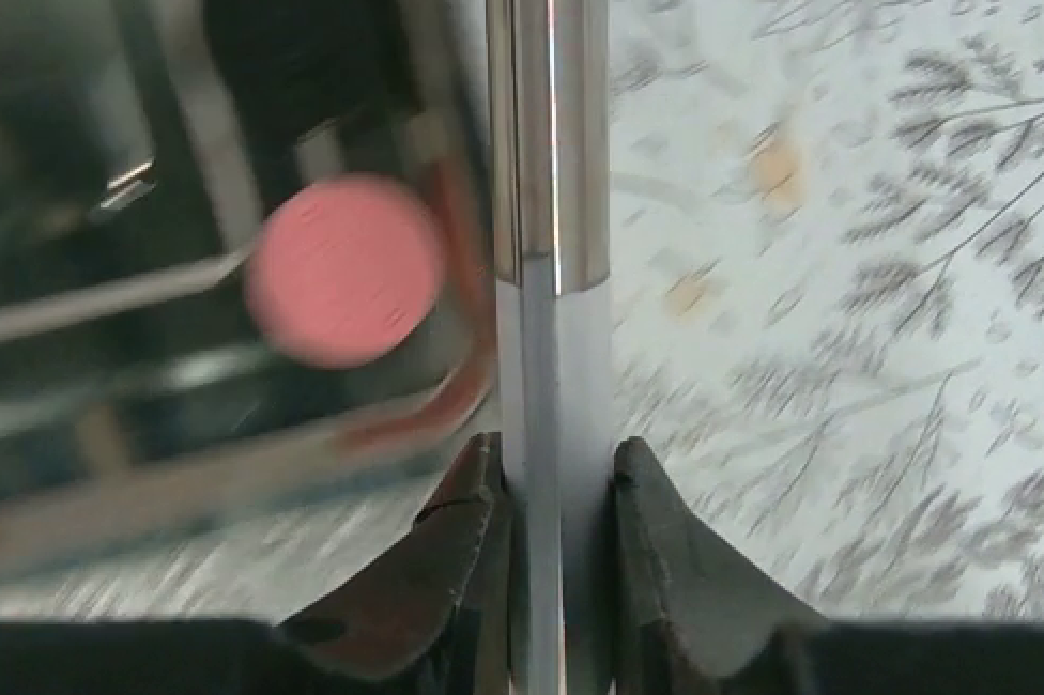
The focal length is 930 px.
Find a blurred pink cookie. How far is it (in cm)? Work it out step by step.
Position in the image: (345, 268)
Endpoints: (274, 341), (416, 199)
Apparent size = √((416 - 274)² + (341 - 199)²) = 201 px
Physical size ≈ 5.1 cm
Depth = focal length · physical size / apparent size = 930 · 5.1 / 201 = 23.6 cm
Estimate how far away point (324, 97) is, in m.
0.229
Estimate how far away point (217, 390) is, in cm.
23.8
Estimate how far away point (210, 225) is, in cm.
23.1
